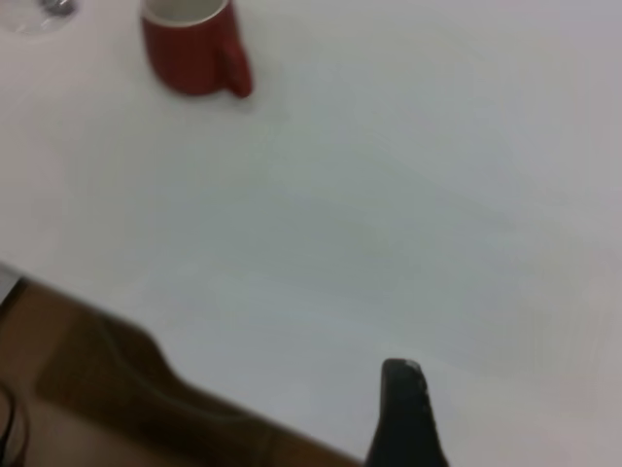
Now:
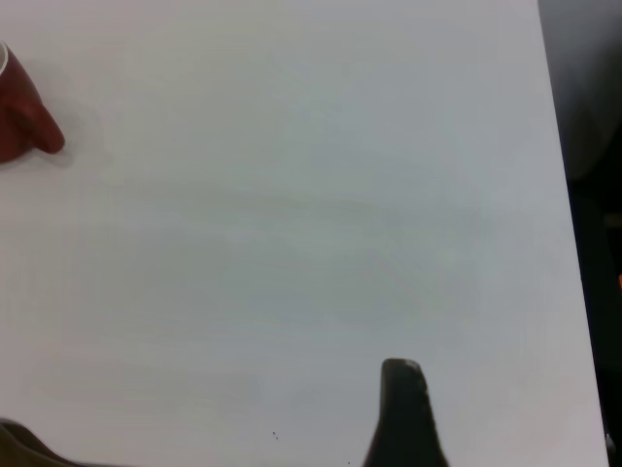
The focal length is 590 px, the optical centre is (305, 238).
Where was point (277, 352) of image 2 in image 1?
[398, 337]
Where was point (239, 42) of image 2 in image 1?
[436, 28]
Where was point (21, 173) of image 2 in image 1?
[208, 109]
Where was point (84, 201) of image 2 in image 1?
[255, 148]
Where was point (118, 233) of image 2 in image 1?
[278, 185]
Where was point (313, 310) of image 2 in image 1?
[443, 308]
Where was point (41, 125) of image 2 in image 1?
[238, 70]
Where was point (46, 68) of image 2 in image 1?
[250, 17]
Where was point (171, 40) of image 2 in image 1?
[370, 13]
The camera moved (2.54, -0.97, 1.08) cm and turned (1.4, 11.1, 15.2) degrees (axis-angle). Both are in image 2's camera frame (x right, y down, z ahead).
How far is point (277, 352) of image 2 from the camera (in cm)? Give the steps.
Match in image 1: (398, 337)
Lens distortion: small
With the camera's turn undone = (398, 337) rotated by (-1.4, -11.1, -15.2) degrees = (309, 338)
Shift in x = 309 - 277 = 32 px
Pixels from centre = 309 - 305 = 4 px
Depth = (focal length × move right - pixels from centre × move ahead) / shift = (590 × 2.54 - 4 × 1.08) / 32 = (1498.6 - 4.32) / 32 = 1494.28 / 32 = 46.7 cm
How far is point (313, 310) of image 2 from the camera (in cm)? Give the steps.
Match in image 1: (443, 308)
Lens distortion: small
With the camera's turn undone = (443, 308) rotated by (-1.4, -11.1, -15.2) degrees = (343, 298)
Shift in x = 343 - 313 = 30 px
Pixels from centre = 343 - 305 = 38 px
Depth = (focal length × move right - pixels from centre × move ahead) / shift = (590 × 2.54 - 38 × 1.08) / 30 = (1498.6 - 41.04) / 30 = 1457.56 / 30 = 48.6 cm
